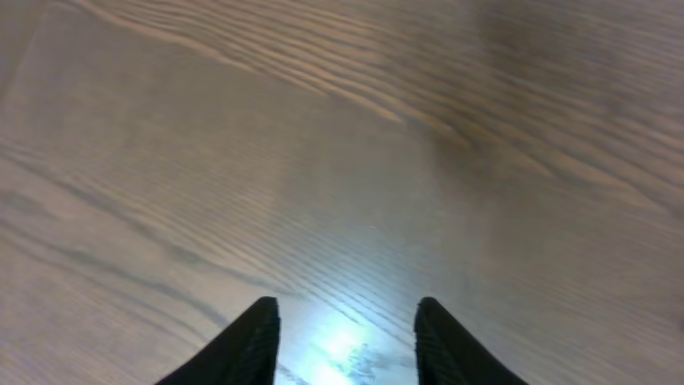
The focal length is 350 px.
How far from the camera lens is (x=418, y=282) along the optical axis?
30.0 cm

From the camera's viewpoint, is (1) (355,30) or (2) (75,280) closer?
(1) (355,30)

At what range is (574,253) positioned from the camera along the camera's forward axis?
27.9 centimetres

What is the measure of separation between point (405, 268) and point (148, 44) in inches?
14.28

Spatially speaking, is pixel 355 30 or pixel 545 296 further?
pixel 355 30

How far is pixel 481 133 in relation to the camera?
0.302 meters

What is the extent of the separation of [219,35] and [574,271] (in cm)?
39.9

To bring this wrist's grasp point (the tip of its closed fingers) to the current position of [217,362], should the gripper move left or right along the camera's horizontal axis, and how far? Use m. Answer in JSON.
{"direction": "left", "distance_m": 0.021}

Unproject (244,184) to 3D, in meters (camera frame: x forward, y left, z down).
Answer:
(0.340, 0.098, -0.009)

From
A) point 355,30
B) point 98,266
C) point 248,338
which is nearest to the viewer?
point 248,338

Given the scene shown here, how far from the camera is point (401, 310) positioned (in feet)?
0.988

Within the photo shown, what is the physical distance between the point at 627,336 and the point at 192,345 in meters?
0.375

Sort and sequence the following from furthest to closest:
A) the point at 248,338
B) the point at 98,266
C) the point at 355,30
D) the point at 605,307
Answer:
the point at 98,266, the point at 355,30, the point at 605,307, the point at 248,338

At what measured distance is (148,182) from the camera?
36.0 cm

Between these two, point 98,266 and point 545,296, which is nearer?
point 545,296

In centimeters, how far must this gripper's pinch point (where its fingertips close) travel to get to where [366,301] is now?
22.2

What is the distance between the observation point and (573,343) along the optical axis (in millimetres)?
273

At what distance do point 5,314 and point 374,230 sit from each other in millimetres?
419

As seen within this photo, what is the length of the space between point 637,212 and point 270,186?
1.020 ft

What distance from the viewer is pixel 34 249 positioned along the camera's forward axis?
0.381m

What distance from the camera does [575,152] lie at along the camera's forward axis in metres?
0.286

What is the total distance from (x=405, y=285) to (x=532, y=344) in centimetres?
11.1

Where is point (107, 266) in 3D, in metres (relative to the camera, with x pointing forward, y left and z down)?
(0.361, 0.249, 0.077)

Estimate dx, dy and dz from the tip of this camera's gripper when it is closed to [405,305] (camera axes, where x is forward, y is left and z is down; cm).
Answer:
(20.5, -5.4, 6.3)

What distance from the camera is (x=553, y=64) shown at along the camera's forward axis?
296 mm

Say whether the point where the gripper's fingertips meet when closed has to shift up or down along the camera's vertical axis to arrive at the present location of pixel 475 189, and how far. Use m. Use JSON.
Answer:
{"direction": "up", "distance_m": 0.037}

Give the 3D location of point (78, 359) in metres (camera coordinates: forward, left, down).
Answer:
(0.358, 0.278, 0.174)
